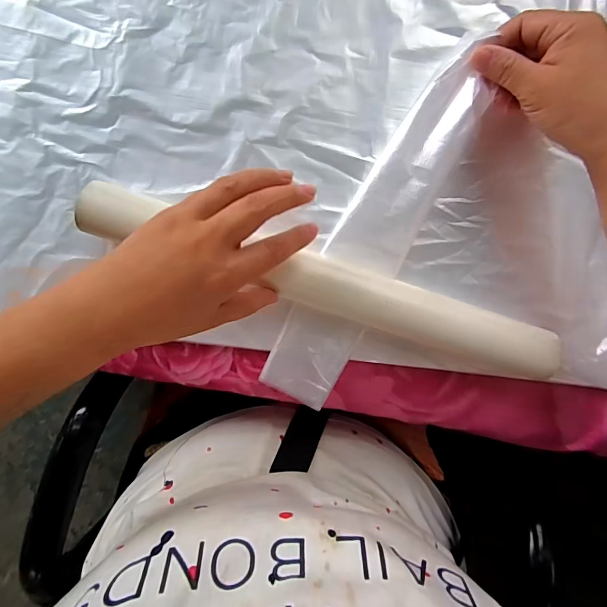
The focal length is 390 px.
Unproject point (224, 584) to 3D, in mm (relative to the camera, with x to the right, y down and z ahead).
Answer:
(-41, 147, 220)

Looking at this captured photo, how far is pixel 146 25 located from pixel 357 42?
16.0cm

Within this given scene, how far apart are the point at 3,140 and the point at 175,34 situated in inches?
6.02

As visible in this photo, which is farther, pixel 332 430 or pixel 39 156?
pixel 332 430

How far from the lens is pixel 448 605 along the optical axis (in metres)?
0.21

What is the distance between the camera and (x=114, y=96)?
0.29 meters

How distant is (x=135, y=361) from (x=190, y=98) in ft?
0.71

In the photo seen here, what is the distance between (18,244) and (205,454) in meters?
0.23

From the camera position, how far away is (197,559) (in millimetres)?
225

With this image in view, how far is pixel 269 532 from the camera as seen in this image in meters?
0.24

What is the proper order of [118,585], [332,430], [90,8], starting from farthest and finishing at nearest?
1. [332,430]
2. [90,8]
3. [118,585]

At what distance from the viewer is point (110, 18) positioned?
0.931ft

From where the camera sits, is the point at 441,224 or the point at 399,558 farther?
the point at 441,224

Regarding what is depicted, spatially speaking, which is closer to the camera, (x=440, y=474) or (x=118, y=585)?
(x=118, y=585)

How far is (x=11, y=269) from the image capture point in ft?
1.03

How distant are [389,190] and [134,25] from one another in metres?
0.23

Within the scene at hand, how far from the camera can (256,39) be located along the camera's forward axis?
0.945 feet

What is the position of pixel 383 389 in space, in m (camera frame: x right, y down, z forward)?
(0.068, 0.071, 0.335)

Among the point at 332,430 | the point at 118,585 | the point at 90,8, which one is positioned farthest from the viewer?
the point at 332,430

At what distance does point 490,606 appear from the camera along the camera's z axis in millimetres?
226

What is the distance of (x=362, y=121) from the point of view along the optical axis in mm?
296

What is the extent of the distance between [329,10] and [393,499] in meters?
0.40

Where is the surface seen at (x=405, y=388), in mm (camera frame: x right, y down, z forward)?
(86, 71, 334)
